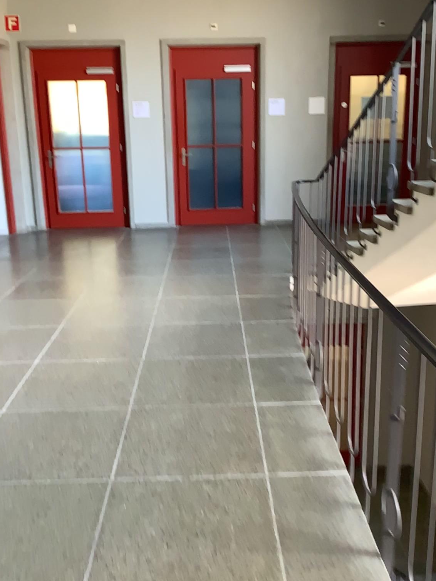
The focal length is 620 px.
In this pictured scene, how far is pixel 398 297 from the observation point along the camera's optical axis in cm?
488

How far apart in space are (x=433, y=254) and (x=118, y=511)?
2.69 meters

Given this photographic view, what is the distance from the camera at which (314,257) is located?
3373 mm

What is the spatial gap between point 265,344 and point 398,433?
2356 mm

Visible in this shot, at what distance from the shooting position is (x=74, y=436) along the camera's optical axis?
313 cm

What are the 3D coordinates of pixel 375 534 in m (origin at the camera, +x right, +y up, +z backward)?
(0.60, -0.92, -2.39)

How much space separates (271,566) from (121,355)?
2.13 metres

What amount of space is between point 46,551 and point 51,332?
2.38m

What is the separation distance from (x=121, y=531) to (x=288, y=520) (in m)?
0.66

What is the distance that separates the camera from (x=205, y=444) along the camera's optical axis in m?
3.04

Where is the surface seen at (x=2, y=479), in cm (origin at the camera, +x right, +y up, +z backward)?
(-95, -83, -278)

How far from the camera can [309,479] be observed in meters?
2.75

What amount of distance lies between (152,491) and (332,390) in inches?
42.6

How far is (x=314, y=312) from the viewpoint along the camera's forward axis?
3510 millimetres

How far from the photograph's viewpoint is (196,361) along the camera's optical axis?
4.03 metres

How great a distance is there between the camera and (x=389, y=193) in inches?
172

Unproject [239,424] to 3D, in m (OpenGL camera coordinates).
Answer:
(0.11, -0.69, -3.23)

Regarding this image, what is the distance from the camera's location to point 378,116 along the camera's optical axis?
14.4 feet
